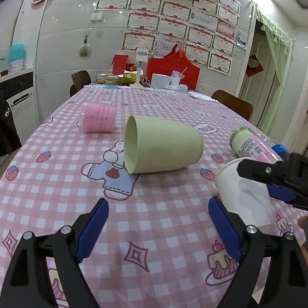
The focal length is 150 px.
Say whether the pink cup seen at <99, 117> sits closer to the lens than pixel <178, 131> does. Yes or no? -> no
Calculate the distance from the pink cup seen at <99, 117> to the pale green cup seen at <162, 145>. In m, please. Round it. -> ~0.15 metres
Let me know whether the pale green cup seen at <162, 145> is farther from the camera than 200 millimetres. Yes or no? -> no
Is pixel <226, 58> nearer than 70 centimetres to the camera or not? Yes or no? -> no
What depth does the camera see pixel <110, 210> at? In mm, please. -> ~153 millimetres
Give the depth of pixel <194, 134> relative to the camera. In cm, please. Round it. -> ~20 centimetres
